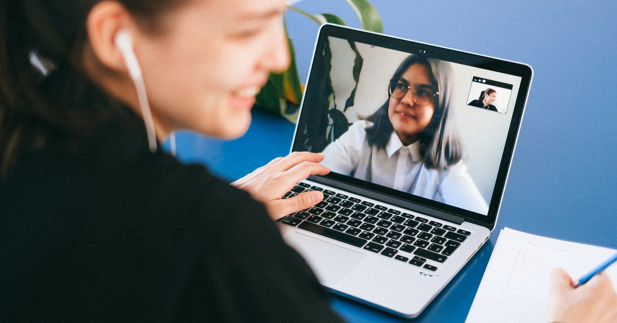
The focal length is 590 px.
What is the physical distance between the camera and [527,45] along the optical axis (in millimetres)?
1324

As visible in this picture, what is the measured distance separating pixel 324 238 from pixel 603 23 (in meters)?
0.84

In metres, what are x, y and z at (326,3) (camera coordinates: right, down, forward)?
(0.05, -0.41, 1.53)

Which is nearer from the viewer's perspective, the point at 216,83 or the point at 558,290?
the point at 216,83

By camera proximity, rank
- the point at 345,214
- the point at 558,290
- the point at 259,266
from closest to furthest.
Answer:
the point at 259,266 → the point at 558,290 → the point at 345,214

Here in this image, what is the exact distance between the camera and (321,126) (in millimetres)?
1027

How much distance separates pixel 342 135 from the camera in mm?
1002

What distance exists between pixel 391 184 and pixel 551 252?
26cm

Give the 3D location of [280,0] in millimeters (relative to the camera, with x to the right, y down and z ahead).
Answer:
(-20, -118, 435)

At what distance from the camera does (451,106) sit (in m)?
0.92

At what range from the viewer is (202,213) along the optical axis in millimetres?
377

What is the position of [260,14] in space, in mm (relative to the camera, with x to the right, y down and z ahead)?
(-34, -105, 420)

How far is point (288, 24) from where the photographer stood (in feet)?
5.16

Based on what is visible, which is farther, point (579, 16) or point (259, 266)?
point (579, 16)

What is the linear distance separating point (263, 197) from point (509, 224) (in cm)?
39

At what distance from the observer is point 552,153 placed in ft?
3.68

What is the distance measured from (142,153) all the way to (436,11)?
1148 millimetres

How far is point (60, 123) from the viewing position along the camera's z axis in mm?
405

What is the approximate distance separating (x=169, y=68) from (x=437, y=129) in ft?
1.91

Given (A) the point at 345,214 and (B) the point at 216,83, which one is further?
(A) the point at 345,214

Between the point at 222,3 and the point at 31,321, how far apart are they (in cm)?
25

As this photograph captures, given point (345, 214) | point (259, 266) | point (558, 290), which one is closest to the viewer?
point (259, 266)

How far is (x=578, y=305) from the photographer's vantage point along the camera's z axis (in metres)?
0.64
